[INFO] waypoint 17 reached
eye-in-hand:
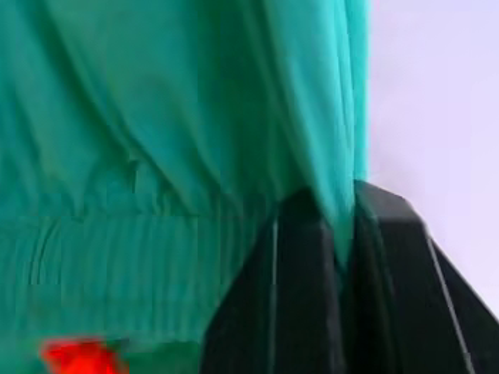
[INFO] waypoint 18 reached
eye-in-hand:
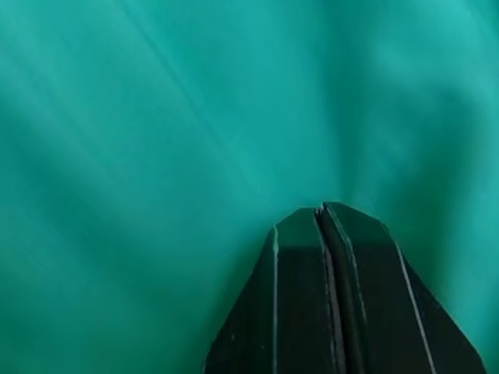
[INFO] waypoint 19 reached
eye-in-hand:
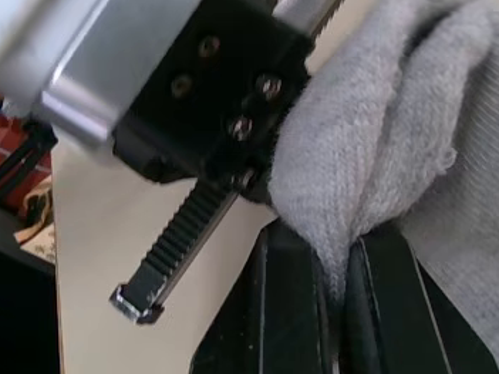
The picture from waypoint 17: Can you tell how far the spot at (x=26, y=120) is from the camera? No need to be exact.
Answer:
Approximately 11 cm
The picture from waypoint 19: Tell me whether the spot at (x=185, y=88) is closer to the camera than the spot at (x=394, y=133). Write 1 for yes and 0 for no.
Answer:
0
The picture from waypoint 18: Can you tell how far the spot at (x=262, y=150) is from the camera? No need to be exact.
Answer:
Approximately 10 cm
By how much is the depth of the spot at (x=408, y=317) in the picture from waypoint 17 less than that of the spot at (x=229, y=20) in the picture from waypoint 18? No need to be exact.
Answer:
4 cm
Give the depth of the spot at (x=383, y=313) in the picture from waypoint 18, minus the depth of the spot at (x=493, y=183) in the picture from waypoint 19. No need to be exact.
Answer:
-2 cm
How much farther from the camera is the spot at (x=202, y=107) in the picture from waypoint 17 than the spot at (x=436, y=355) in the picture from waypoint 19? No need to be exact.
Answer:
4 cm
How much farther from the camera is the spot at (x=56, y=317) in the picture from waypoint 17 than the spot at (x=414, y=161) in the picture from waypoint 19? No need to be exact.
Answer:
3 cm
